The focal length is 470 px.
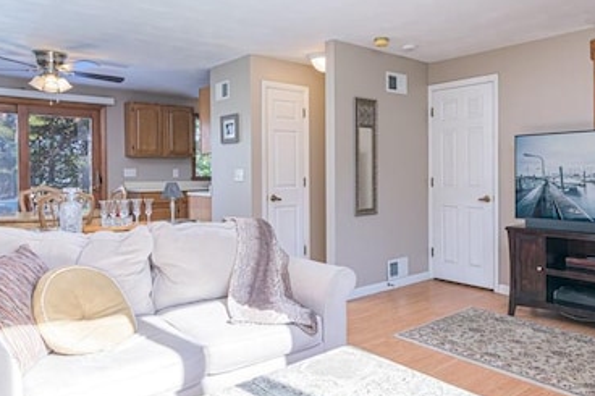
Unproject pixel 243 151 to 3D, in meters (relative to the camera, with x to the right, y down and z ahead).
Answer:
(-0.51, -0.48, 4.72)

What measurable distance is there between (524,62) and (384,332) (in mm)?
2699

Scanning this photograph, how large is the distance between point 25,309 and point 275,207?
9.48ft

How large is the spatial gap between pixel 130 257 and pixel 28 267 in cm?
45

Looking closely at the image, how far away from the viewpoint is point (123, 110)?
692 centimetres

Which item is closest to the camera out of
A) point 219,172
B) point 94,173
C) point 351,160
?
point 351,160

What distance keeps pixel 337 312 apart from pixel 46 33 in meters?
3.41

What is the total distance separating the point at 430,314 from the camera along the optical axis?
3.82 metres

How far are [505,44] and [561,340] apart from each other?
2597mm

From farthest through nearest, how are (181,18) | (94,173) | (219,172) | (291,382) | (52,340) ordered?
1. (94,173)
2. (219,172)
3. (181,18)
4. (52,340)
5. (291,382)

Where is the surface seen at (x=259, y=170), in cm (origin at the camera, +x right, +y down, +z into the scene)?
(-35, -28, 463)

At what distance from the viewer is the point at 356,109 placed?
14.2 feet

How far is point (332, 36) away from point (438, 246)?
8.07ft

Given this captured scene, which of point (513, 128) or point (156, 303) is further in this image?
point (513, 128)

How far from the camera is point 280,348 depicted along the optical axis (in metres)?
2.35

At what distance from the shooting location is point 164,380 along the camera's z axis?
79.2 inches

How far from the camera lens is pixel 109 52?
15.5 ft

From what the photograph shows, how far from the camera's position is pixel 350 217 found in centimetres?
434

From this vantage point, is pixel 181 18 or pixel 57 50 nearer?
pixel 181 18

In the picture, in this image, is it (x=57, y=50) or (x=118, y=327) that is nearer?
(x=118, y=327)

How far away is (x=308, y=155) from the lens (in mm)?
4969

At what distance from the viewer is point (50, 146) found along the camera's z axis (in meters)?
6.50

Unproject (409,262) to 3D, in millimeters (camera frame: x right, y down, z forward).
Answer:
(1194, 671, 4848)
